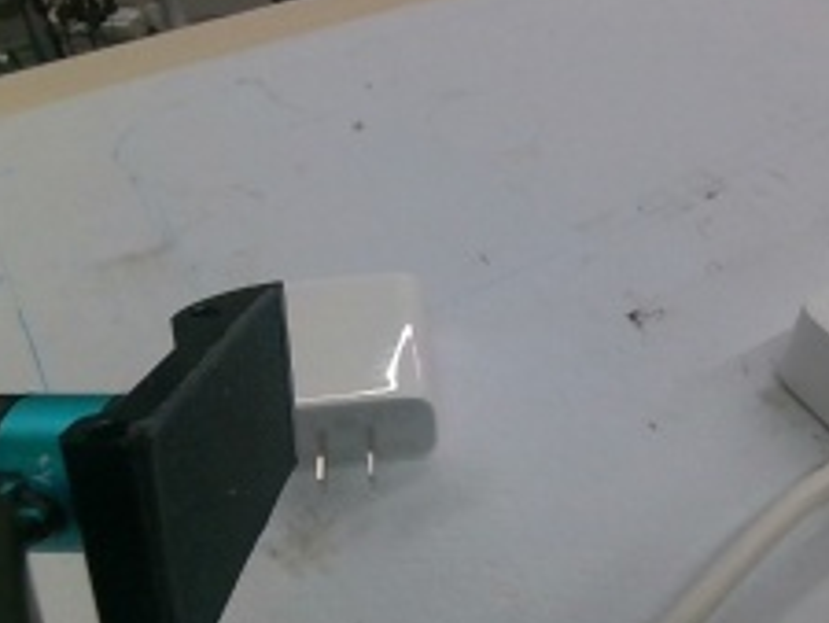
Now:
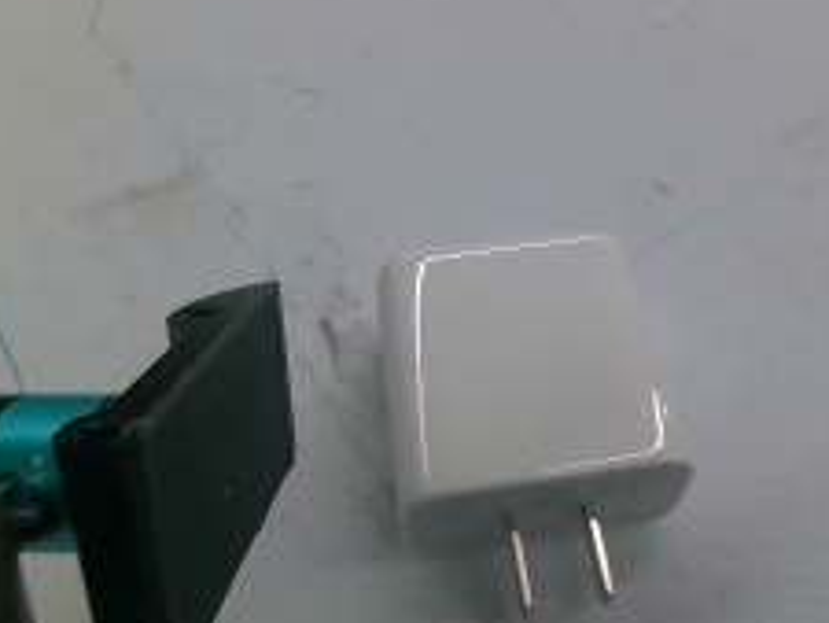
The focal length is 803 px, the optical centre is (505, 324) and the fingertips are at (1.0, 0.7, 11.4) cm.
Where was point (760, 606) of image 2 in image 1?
[487, 505]
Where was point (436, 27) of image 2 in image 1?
[351, 153]
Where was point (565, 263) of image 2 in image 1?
[376, 290]
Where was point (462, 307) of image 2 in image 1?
[309, 311]
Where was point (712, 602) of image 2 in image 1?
[456, 501]
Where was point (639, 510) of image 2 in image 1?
[411, 441]
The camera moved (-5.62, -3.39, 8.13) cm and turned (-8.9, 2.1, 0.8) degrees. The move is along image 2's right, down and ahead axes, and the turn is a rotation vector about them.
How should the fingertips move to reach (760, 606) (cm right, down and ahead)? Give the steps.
In image 1: (487, 505)
Lens distortion: small
Without the rotation = (487, 505) rotated by (8.9, -2.1, -0.8) degrees = (460, 378)
Shift in x = 460 - 760 = -300 px
Pixels from centre = 460 - 505 = -45 px
Depth = (focal length * move right - pixels from centre * move ahead) / shift = (803 * (-5.62) - (-45) * 8.13) / (-300) = (-4512.86 - (-365.85)) / (-300) = -4147.01 / (-300) = 13.8 cm
Right of the camera = (x - centre x) * depth / focal length = (760 - 505) * 13.8 / 803 = 4.4 cm
Down from the camera = (y - centre y) * depth / focal length = (606 - 324) * 13.8 / 803 = 4.8 cm
Offset = (right, down, depth) - fingertips = (4.4, 4.8, 13.8) - (1.0, 0.7, 11.4) = (3.4, 4.1, 2.4) cm
Would closing now pinch that exact spot? no
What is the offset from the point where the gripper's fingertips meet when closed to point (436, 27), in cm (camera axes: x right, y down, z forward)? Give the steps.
In image 1: (351, 153)
Lens distortion: small
Without the rotation = (351, 153) rotated by (8.9, -2.1, -0.8) degrees = (309, 18)
Shift in x = 309 - 436 = -127 px
Pixels from centre = 309 - 505 = -196 px
Depth = (focal length * move right - pixels from centre * move ahead) / shift = (803 * (-5.62) - (-196) * 8.13) / (-127) = (-4512.86 - (-1593.48)) / (-127) = -2919.38 / (-127) = 23.0 cm
Right of the camera = (x - centre x) * depth / focal length = (436 - 505) * 23.0 / 803 = -2.0 cm
Down from the camera = (y - centre y) * depth / focal length = (27 - 324) * 23.0 / 803 = -8.5 cm
Offset = (right, down, depth) - fingertips = (-2.0, -8.5, 23.0) - (1.0, 0.7, 11.4) = (-3.0, -9.2, 11.6) cm
Would closing now pinch that exact spot? no
